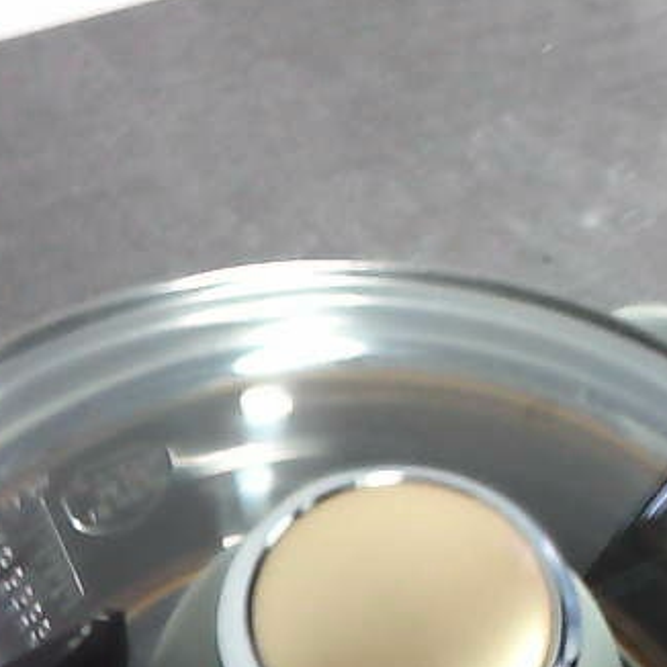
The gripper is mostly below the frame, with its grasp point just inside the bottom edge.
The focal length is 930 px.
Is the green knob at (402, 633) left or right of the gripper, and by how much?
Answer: Left 5 mm
